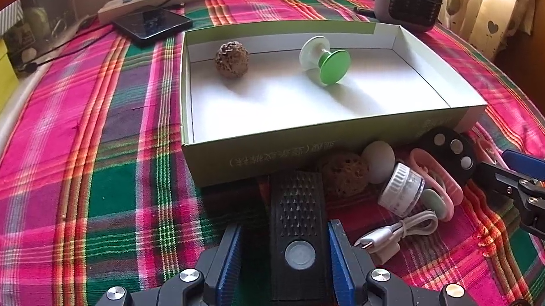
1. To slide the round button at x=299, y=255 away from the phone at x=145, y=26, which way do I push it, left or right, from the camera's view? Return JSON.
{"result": "right"}
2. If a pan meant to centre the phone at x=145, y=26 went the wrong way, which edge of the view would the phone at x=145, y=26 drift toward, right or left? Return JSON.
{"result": "left"}
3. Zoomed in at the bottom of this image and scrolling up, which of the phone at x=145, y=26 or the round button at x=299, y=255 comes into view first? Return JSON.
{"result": "the round button"}
